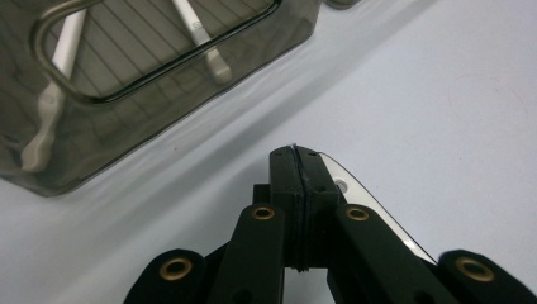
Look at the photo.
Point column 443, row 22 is 0.0 centimeters above the table.
